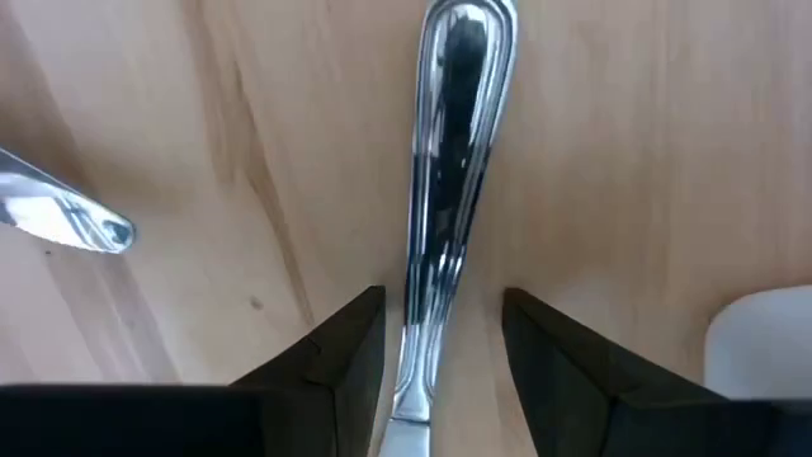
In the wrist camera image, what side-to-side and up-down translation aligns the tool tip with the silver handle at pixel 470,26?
Right 3 mm and up 66 mm

